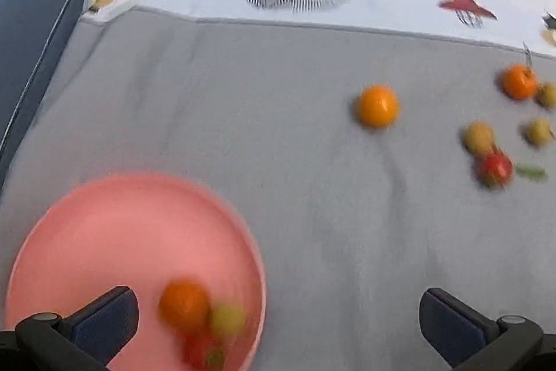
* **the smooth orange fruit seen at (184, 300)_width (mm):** 35
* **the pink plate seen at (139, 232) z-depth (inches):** 13
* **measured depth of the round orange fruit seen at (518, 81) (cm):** 40
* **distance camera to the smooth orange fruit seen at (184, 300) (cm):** 27
